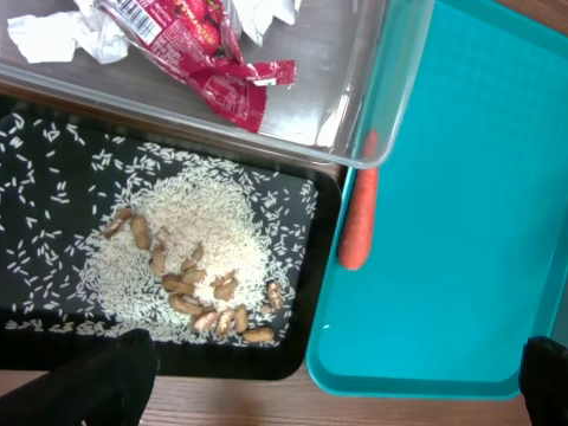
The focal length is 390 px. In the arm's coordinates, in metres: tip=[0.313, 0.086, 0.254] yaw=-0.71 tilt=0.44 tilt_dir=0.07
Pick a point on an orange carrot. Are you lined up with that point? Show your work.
Orange carrot: pixel (357, 225)
Spot straight below the gripper: (244, 209)
Offset right in the image ≈ 0.099 m
Offset up in the image ≈ -0.015 m
Image right, in the arm's axes = (cos(yaw), sin(yaw)) = (cos(-0.71), sin(-0.71)) = (0.758, -0.652)
Image up, in the arm's axes = (-sin(yaw), cos(yaw)) = (0.652, 0.758)
Move = offset right × image right + offset up × image up = 0.099 × (0.758, -0.652) + (-0.015) × (0.652, 0.758) = (0.065, -0.076) m
Target = tip + move = (0.313, 0.086) + (0.065, -0.076) = (0.378, 0.010) m
Distance to move = √(0.065² + (-0.076)²) = 0.100 m
Lined up (within 0.02 m)? 0.100 ≥ 0.02, so no
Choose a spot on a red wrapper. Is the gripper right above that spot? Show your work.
Red wrapper: pixel (202, 59)
Spot straight below the gripper: (244, 209)
Offset right in the image ≈ -0.030 m
Offset up in the image ≈ 0.116 m
Image right, in the arm's axes = (cos(yaw), sin(yaw)) = (cos(-0.71), sin(-0.71)) = (0.758, -0.652)
Image up, in the arm's axes = (-sin(yaw), cos(yaw)) = (0.652, 0.758)
Move = offset right × image right + offset up × image up = -0.030 × (0.758, -0.652) + 0.116 × (0.652, 0.758) = (0.053, 0.107) m
Target = tip + move = (0.313, 0.086) + (0.053, 0.107) = (0.366, 0.193) m
Distance to move = √(0.053² + 0.107²) = 0.119 m
Lined up (within 0.02 m)? 0.119 ≥ 0.02, so no
